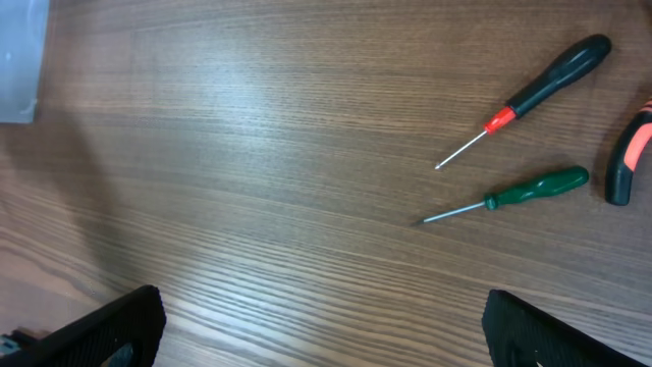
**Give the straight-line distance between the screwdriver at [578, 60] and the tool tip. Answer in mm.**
About 268 millimeters from the screwdriver at [578, 60].

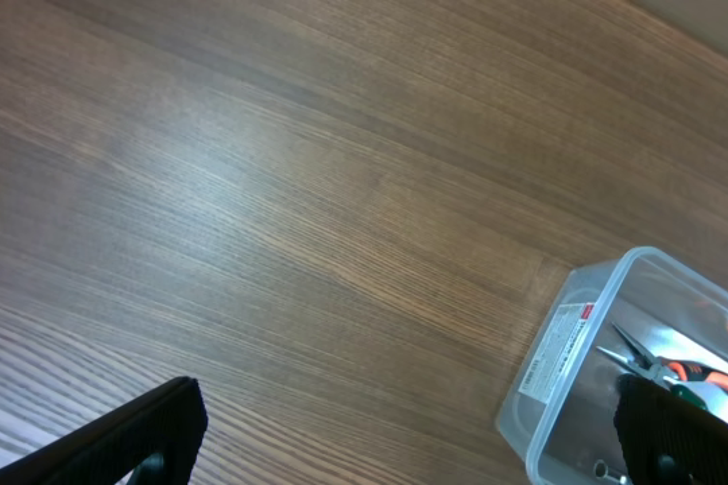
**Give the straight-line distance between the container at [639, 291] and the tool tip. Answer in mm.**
About 379 millimeters from the container.

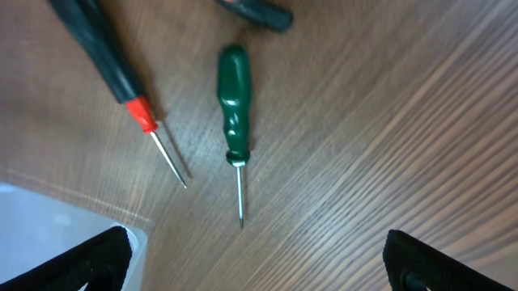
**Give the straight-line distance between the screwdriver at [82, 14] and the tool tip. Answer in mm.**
About 140 millimeters from the screwdriver at [82, 14].

